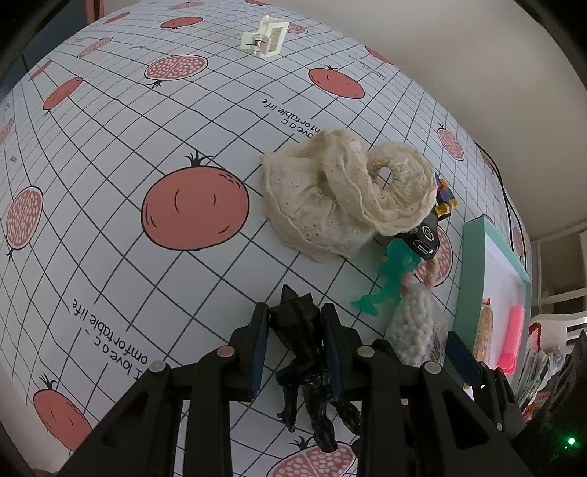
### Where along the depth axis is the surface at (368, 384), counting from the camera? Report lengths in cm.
6.2 cm, roughly.

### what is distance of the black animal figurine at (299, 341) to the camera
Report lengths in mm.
Maybe 105 mm.

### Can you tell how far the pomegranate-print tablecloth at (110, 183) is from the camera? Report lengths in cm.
About 11.7 cm from the camera.

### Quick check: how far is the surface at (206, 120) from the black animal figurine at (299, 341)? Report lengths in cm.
Roughly 17.0 cm.

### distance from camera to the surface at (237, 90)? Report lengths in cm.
16.4 cm or so.

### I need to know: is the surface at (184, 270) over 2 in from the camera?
yep

